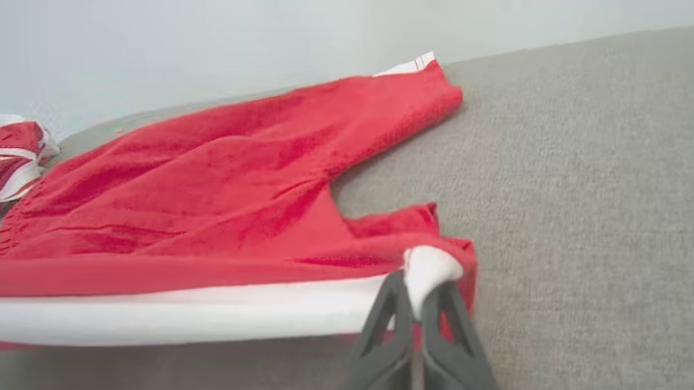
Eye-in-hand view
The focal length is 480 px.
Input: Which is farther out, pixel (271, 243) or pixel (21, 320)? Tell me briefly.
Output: Pixel (271, 243), by depth.
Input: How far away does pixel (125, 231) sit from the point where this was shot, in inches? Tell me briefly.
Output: About 11.9 inches from the camera.
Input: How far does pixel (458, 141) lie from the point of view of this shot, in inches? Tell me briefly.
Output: Looks like 11.2 inches.
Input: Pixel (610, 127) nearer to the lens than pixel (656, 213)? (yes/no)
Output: no
